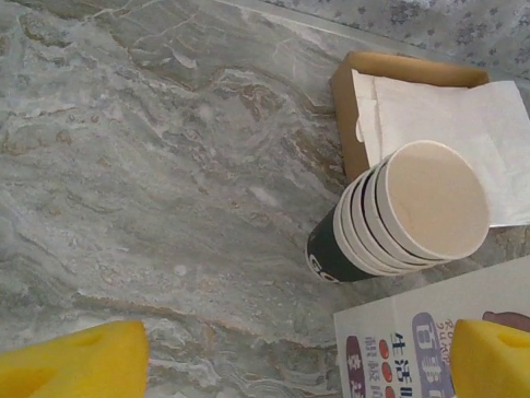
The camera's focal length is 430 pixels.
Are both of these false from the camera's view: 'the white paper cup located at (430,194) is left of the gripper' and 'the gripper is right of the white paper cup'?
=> Yes.
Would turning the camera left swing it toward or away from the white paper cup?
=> Away from.
